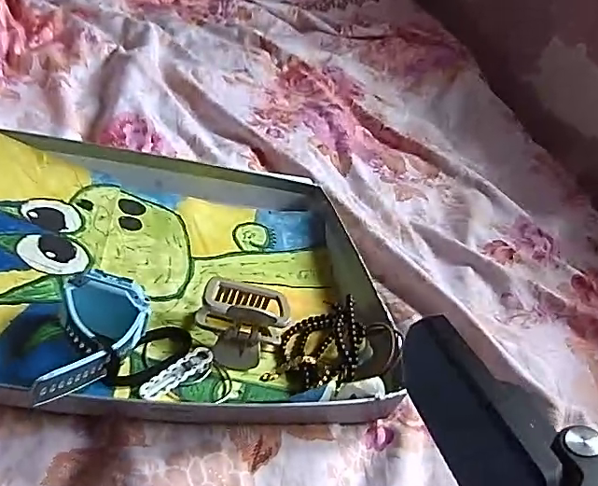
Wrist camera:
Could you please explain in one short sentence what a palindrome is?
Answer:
A palindrome is a word or phrase that reads the same forwards and backwards.
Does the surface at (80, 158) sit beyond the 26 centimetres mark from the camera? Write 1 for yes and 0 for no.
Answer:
1
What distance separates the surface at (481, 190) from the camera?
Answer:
82.2 centimetres
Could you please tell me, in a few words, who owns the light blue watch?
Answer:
Can't tell from the photo.
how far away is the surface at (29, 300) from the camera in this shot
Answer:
35.9 centimetres
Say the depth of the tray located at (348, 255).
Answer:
49.8 centimetres
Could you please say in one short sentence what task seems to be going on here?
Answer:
The gripper seems to be picking up or placing small accessories in a shallow box.
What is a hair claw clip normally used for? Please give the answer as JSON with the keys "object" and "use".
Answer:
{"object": "hair claw clip", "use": "holding hair in place"}
